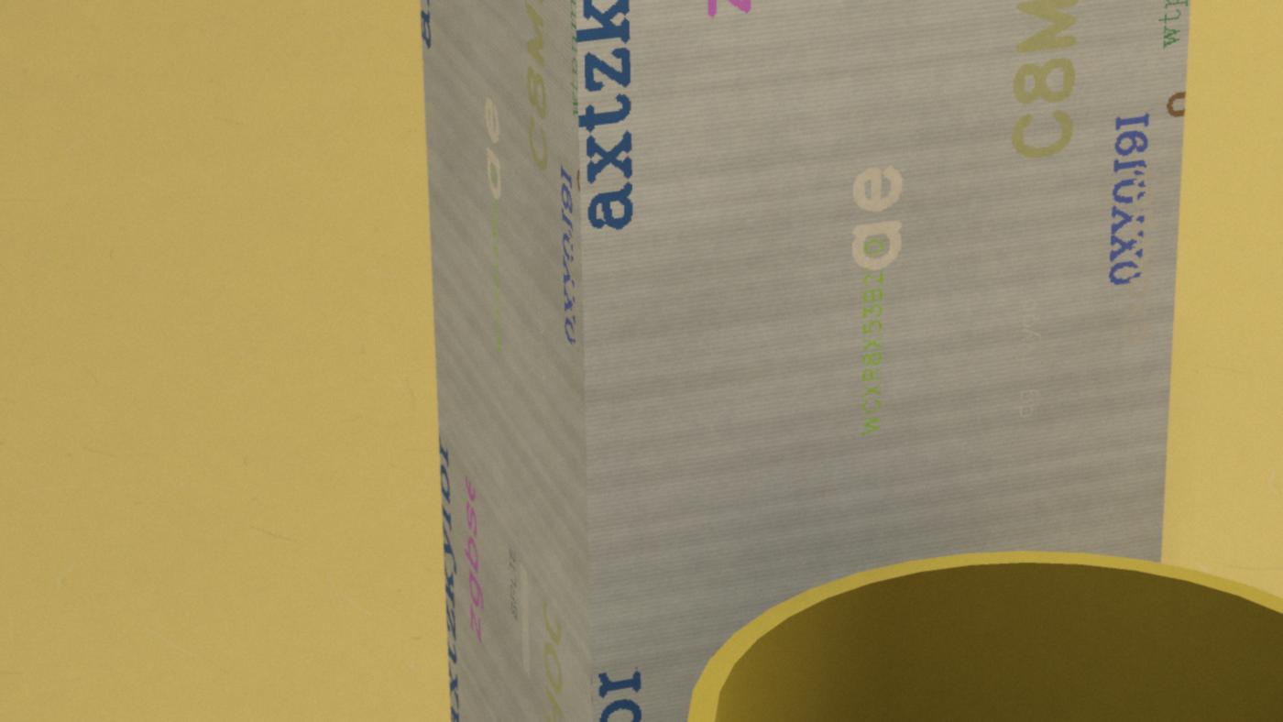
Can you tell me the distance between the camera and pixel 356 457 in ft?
2.235

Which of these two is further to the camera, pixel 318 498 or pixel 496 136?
pixel 318 498

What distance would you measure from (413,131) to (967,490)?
0.439 m

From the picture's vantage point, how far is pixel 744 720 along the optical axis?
393mm

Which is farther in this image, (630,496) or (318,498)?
(318,498)

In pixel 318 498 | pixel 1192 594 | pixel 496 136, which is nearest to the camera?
pixel 1192 594

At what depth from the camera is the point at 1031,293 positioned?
0.422 m

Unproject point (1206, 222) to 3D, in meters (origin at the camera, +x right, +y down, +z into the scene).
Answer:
(0.130, -0.032, 0.789)

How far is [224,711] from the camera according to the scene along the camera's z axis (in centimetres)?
59.0

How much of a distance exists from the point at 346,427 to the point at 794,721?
30.2cm

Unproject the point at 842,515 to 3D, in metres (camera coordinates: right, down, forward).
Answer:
(0.025, 0.019, 0.426)

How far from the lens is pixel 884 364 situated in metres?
0.419

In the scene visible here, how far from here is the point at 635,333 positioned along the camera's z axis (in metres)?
0.407

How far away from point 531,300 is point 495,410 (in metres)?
0.031

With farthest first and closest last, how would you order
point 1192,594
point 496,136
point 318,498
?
point 318,498
point 496,136
point 1192,594

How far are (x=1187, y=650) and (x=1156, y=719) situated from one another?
0.011 meters

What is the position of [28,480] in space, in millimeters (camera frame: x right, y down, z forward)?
(-120, 23, 674)

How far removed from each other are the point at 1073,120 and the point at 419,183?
0.418m

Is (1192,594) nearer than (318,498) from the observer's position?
Yes

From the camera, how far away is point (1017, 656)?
1.359 ft

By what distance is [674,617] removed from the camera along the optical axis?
1.392 feet

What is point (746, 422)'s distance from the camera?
41.7 centimetres

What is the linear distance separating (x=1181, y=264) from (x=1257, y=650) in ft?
1.222
